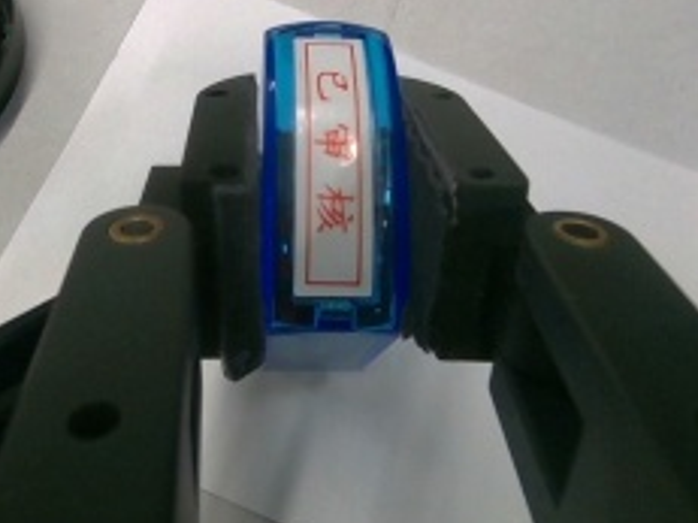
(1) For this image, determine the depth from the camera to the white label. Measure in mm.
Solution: 97 millimetres
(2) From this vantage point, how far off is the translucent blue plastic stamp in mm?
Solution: 97 millimetres
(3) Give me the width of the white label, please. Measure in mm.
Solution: 11 millimetres
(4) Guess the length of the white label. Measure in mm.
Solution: 40 millimetres
